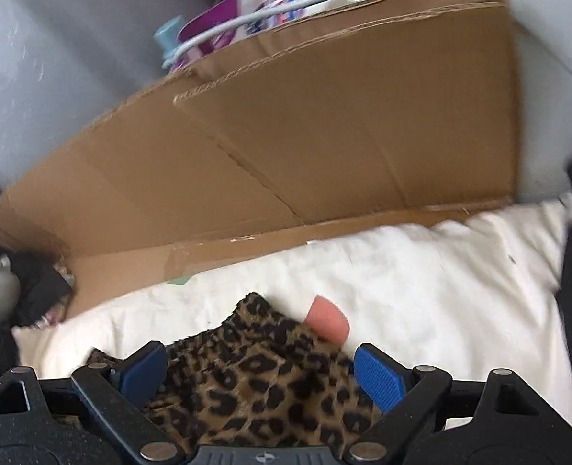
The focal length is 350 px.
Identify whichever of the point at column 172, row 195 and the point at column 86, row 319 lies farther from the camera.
The more distant is the point at column 86, row 319.
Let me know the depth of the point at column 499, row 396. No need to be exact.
About 3 in.
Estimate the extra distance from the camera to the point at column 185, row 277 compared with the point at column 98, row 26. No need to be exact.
I'd say 5 in.
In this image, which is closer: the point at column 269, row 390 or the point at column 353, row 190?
The point at column 269, row 390 is closer.
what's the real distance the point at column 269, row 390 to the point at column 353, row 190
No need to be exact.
They're about 8 in apart.
